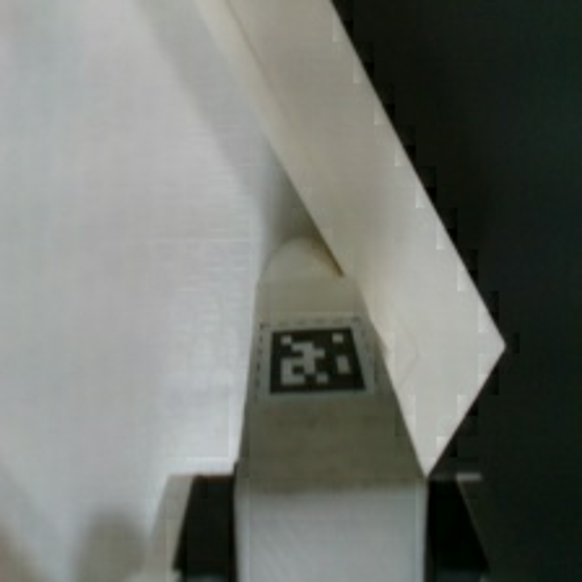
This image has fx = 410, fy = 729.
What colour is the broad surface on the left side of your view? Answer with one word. White
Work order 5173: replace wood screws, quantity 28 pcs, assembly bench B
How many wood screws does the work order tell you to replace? 28 pcs
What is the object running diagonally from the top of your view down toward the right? It is a long, flat, pale bar with a squared-off end.
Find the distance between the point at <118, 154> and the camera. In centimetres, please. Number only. 14.4
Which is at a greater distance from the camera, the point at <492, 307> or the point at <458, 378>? point at <492, 307>
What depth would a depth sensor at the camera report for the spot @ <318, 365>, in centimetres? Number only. 8.3
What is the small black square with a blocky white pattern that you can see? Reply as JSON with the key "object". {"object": "fiducial marker"}
